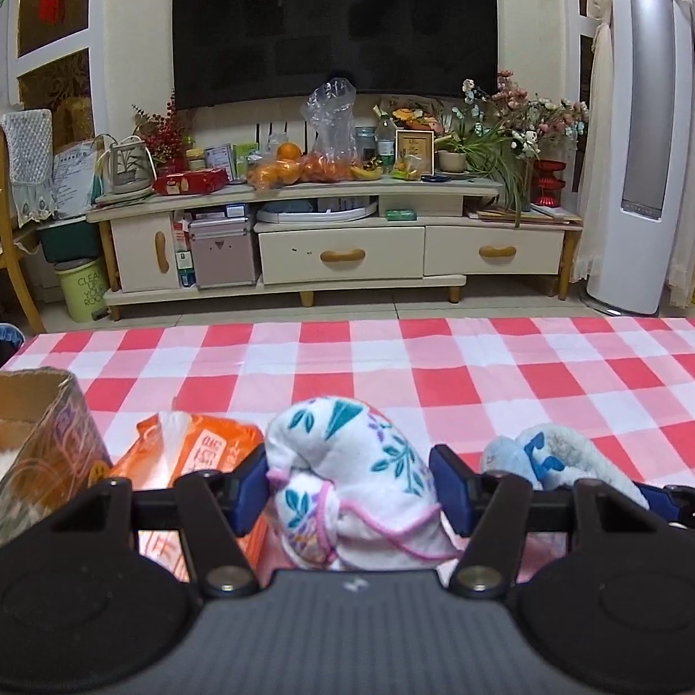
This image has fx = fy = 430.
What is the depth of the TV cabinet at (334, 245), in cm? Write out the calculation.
Actual size ~ 34.0 cm
Opposite edges: (332, 184), (337, 290)
Size in pixels = sqrt((337 - 332)**2 + (290 - 184)**2) = 106 px
Depth = focal length * actual size / size in pixels = 430 * 34.0 / 106 = 137.9 cm
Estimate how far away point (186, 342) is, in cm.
43.0
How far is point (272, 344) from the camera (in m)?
0.426
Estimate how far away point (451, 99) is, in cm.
131.3
